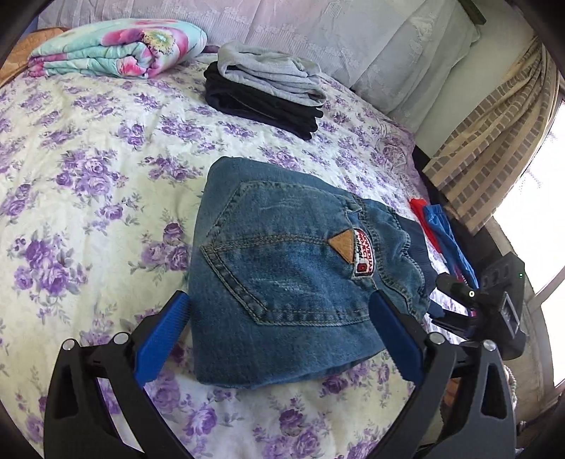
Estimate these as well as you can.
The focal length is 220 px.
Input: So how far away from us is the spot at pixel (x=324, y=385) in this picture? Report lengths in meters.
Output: 0.127
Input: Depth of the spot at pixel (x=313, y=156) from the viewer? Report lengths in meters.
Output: 0.380
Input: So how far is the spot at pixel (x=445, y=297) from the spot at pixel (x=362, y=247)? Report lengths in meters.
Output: 0.319
